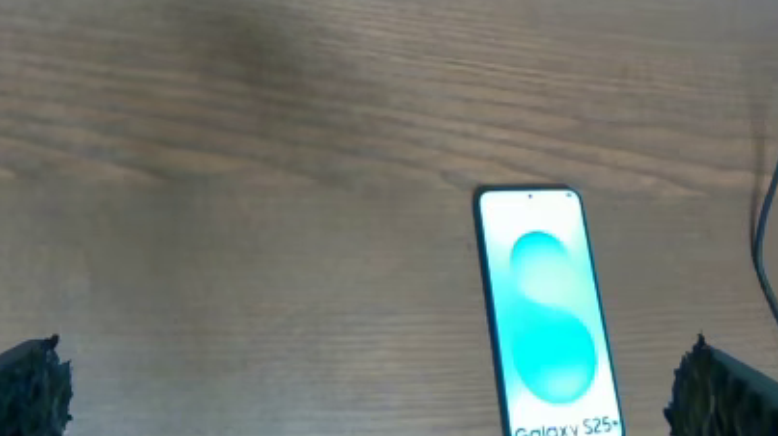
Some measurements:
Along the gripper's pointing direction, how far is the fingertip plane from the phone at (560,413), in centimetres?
18.8 centimetres
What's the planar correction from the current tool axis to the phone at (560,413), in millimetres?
right by 107 millimetres and down by 219 millimetres
